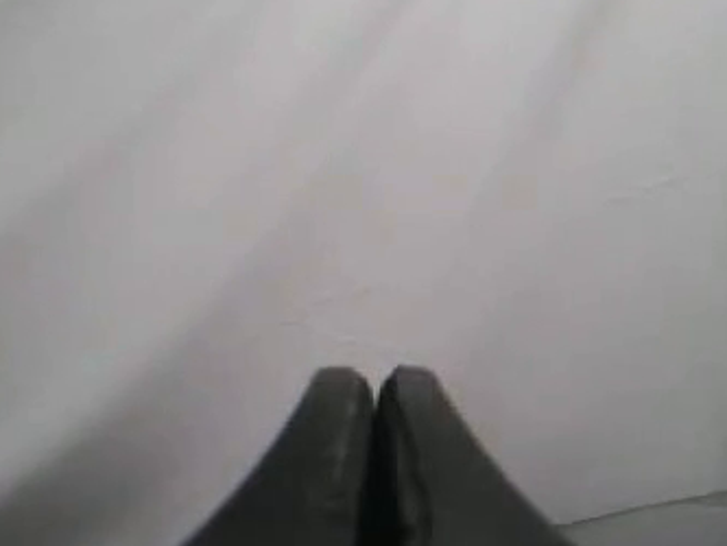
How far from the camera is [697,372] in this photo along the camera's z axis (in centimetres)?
82.5

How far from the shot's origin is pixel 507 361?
876 millimetres

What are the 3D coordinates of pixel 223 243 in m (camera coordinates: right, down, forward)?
(-0.123, -0.026, 0.943)

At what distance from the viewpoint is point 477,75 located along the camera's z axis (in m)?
0.851

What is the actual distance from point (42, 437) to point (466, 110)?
50.6 cm

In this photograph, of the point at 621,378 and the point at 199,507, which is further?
the point at 199,507

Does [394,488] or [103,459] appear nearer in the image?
[394,488]

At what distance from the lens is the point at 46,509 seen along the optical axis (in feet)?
3.404

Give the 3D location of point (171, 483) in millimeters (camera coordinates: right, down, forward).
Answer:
(-174, 190, 994)

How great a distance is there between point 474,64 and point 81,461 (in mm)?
517

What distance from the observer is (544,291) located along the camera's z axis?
2.812 feet

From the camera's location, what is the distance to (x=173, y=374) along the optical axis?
977 millimetres

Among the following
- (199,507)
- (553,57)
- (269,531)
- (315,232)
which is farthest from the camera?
(199,507)

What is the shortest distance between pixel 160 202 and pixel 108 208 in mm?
52

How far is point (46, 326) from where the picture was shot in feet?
3.301

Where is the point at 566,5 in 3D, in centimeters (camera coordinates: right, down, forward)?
(15.7, -20.6, 81.9)

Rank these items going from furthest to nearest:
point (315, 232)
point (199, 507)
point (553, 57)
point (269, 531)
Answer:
point (199, 507) > point (315, 232) > point (553, 57) > point (269, 531)

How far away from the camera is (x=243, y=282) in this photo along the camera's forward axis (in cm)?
94.2

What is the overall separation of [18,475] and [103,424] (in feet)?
0.349

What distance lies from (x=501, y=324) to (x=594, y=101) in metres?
0.192

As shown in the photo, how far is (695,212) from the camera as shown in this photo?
808 millimetres

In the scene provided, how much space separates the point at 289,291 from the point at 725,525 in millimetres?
392

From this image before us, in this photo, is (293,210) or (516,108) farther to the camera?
(293,210)
